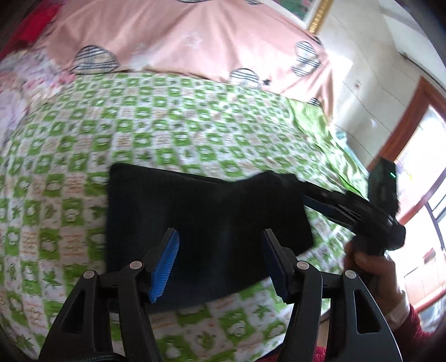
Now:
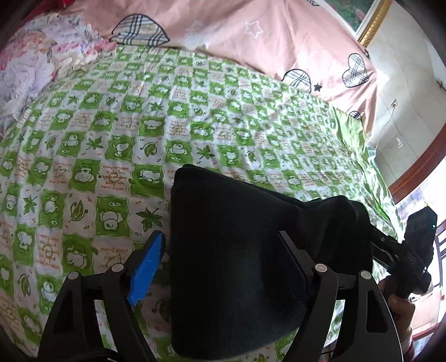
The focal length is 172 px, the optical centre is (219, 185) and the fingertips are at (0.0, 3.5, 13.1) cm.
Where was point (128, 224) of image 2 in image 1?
[83, 216]
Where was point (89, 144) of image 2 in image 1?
[56, 163]
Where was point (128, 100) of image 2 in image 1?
[84, 124]
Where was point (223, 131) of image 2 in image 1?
[162, 137]
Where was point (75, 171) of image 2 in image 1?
[47, 184]
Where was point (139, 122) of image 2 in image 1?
[92, 141]
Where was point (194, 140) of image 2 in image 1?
[135, 148]
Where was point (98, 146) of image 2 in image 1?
[63, 163]
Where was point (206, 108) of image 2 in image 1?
[148, 120]
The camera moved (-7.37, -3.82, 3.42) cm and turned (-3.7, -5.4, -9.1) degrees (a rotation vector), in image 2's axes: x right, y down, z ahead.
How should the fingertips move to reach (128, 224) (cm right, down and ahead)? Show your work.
In image 1: (83, 216)
Lens distortion: large, but it mostly cancels out here
Corrected for the turn = (83, 216) rotated by (3.7, 5.4, 9.1) degrees = (106, 184)
Disparity in y = 184 - 224 = -40 px
Pixels from centre = 184 - 185 = -1 px
Depth = (focal length * move down - pixels from centre * move ahead) / disparity = (172 * (-3.82) - (-1) * 3.42) / (-40) = (-657.04 - (-3.42)) / (-40) = -653.62 / (-40) = 16.3 cm
Right of the camera: about -9.8 cm
Down from the camera: about 4.2 cm
Offset = (right, down, depth) - fingertips = (-9.8, 4.2, 16.3) - (0.0, 3.5, 13.1) = (-9.8, 0.7, 3.2) cm
Between the fingers? no
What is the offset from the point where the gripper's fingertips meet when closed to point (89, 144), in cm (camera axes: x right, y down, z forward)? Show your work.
In image 1: (56, 163)
Lens distortion: too large to triangulate
Depth by eye: about 17.8 cm
Right of the camera: about -17.7 cm
Down from the camera: about -5.6 cm
Offset = (right, down, depth) - fingertips = (-17.7, -5.6, 17.8) - (0.0, 3.5, 13.1) = (-17.7, -9.1, 4.7) cm
Between the fingers? no
